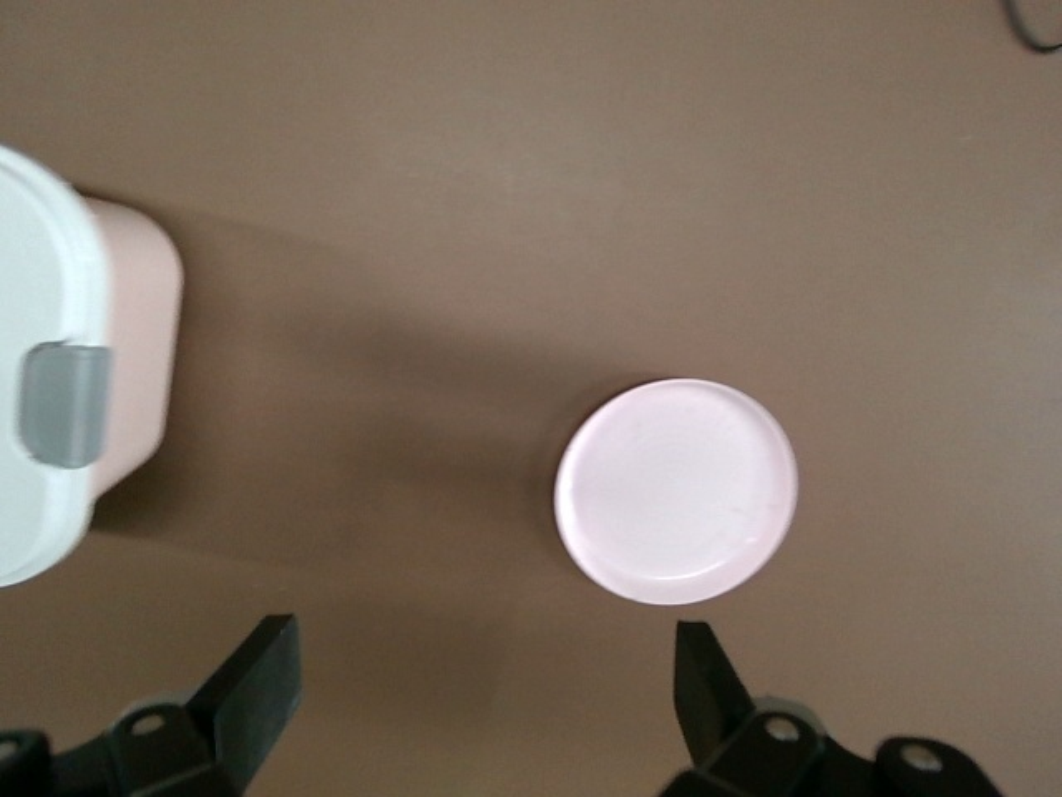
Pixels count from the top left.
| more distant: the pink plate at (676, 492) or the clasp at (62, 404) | pink plate |
